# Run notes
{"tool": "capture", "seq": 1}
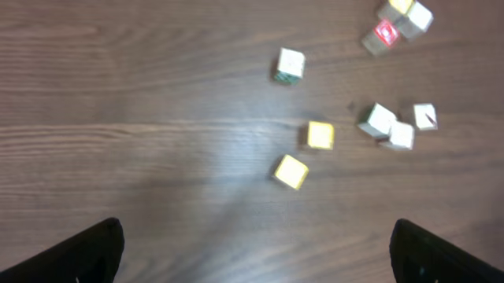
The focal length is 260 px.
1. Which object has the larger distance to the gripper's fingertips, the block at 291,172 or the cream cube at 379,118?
cream cube
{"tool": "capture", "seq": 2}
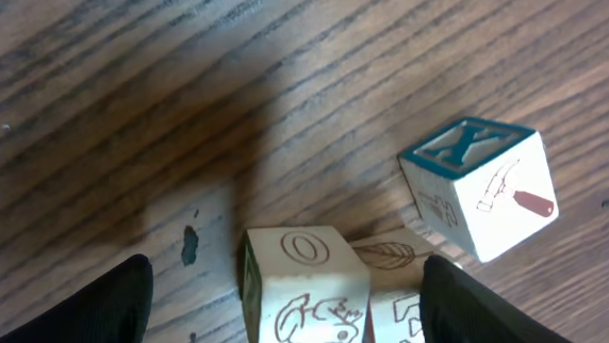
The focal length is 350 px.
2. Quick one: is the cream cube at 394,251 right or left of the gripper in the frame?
right
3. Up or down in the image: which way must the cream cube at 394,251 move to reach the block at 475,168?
up
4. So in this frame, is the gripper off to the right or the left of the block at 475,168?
left
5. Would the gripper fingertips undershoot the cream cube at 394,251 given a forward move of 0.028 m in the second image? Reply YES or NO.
NO
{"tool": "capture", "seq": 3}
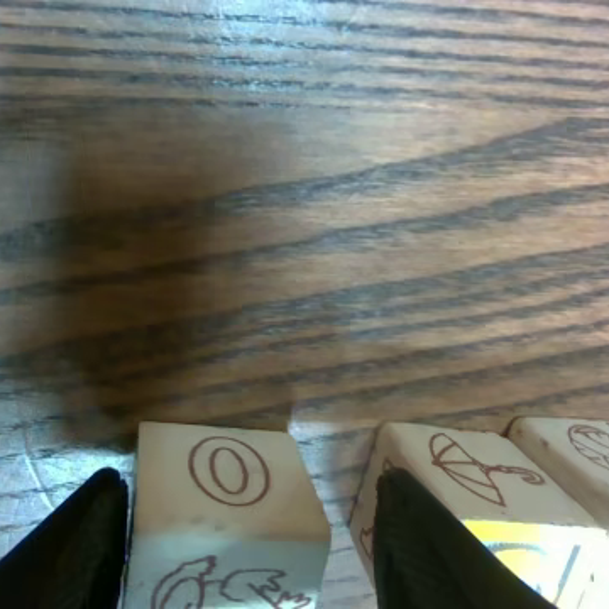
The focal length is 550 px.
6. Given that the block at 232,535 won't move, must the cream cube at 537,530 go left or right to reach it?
left
